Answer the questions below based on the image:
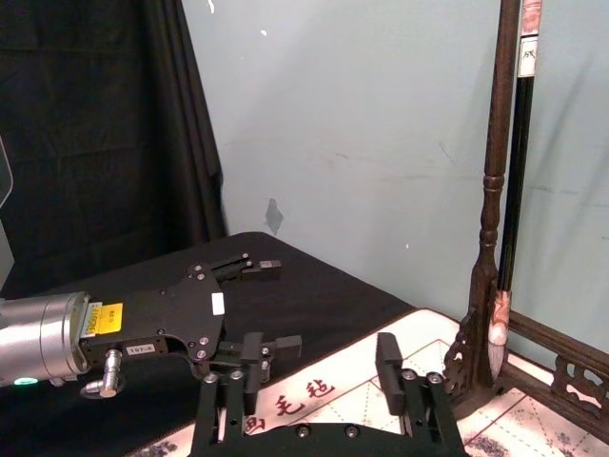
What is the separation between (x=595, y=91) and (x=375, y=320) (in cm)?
30.6

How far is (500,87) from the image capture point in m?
0.230

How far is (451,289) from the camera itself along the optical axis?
43.3cm

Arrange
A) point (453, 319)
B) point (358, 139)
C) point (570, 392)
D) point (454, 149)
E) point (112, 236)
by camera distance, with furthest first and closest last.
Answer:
point (112, 236) > point (358, 139) > point (453, 319) > point (454, 149) > point (570, 392)

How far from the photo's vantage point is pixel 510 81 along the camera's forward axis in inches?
8.97

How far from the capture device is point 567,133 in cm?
30.0

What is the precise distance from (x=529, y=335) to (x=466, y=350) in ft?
0.164

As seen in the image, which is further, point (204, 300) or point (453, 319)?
point (453, 319)

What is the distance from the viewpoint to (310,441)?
99 millimetres

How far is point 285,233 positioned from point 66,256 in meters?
0.439

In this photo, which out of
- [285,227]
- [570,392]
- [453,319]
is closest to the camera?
[570,392]

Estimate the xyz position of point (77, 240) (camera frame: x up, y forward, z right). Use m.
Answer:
(-0.024, 0.744, -0.449)

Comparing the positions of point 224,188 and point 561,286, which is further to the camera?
point 224,188

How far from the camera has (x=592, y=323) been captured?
320 millimetres

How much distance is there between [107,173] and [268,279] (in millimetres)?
593

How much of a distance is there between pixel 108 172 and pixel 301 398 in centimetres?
63.2

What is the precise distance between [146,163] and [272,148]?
32.0cm

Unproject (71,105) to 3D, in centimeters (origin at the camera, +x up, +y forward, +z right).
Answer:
(23.3, 70.1, -43.5)

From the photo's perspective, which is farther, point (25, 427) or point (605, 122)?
point (25, 427)

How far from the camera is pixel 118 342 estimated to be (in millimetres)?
246

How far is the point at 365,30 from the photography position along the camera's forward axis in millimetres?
436

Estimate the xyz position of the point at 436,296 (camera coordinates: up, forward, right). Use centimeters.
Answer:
(-8.2, 45.3, 16.3)

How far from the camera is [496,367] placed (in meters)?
0.272
